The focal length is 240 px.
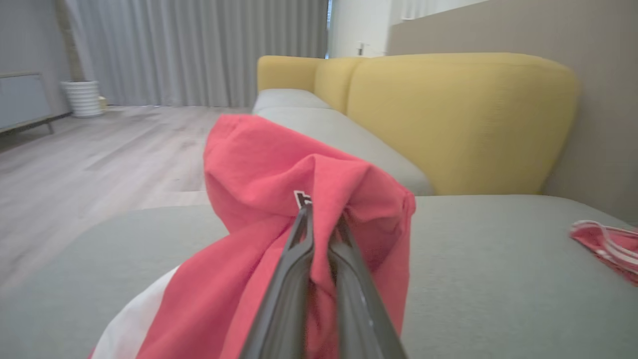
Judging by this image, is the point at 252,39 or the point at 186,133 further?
the point at 252,39

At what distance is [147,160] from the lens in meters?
1.576

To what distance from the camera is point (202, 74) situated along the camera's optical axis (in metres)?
3.264

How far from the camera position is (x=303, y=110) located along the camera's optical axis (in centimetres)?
140.5

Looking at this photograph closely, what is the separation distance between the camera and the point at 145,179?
1.334 meters

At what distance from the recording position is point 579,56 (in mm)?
629

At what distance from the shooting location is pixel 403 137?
93.8 cm

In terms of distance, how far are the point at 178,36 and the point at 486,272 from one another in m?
3.967

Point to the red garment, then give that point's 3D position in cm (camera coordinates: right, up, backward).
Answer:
[259,165], at (-3.2, 1.3, -12.9)

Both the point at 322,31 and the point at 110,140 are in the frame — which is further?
the point at 322,31

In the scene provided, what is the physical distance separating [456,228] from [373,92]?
3.223ft

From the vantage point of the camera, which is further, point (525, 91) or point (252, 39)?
point (252, 39)

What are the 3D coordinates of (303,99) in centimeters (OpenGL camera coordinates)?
(-12.8, 72.0, -193.2)

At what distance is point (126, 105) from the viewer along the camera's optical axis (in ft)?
10.604

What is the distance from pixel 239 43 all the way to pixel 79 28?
184.2cm

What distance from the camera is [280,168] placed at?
12.7 cm

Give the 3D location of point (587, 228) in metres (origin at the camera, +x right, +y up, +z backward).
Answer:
(0.443, -0.062, -0.380)

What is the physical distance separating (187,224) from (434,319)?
0.374 metres
